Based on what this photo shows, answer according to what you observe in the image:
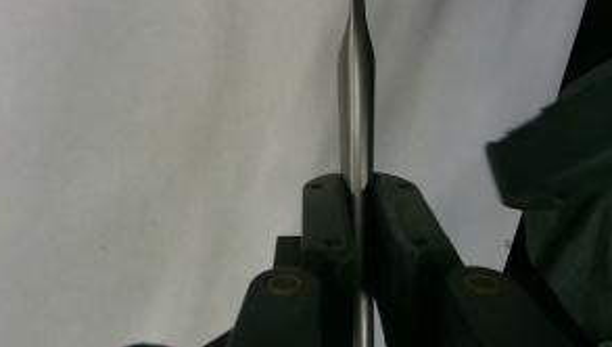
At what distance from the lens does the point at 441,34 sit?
0.175 m

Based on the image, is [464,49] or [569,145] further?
[464,49]

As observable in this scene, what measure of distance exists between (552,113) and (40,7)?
15.3 centimetres

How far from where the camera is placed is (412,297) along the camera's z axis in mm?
72

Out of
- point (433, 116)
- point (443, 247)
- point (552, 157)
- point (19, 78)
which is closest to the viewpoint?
point (443, 247)

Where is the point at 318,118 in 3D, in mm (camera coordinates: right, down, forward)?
(5, -20, 164)

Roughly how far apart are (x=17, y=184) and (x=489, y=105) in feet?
0.559

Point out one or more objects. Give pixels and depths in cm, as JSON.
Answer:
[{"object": "metal knife", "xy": [358, 86], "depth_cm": 8.9}]

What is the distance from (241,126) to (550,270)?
19.2cm

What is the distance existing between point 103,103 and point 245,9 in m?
0.058

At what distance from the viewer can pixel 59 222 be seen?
0.146m

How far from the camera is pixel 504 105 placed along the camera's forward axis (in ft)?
0.590

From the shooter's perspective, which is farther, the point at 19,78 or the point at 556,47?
the point at 556,47

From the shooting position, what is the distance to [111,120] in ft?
0.492

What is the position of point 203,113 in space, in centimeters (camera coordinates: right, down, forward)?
(-3.5, -2.0, 15.6)

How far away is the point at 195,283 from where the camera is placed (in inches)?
6.05

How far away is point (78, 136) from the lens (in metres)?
0.148

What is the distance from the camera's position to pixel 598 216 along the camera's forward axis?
0.243 m
